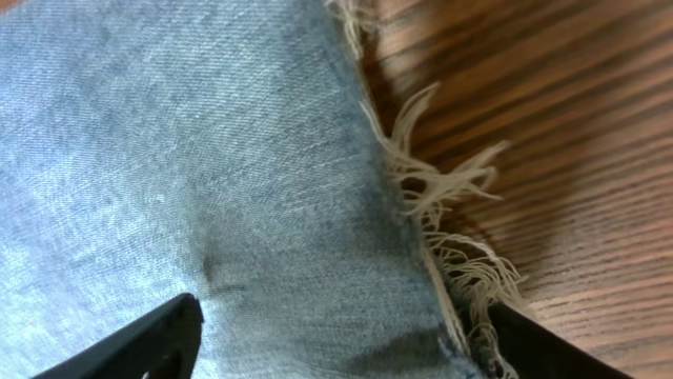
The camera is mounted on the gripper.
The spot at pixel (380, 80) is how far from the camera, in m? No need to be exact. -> 0.07
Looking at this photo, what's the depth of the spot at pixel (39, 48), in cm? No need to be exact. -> 8
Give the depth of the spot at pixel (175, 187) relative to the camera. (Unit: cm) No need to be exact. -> 9
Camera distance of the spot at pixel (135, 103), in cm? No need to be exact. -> 8
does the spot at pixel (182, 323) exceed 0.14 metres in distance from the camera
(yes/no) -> No
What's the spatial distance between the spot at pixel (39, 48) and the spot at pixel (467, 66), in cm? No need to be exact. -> 10
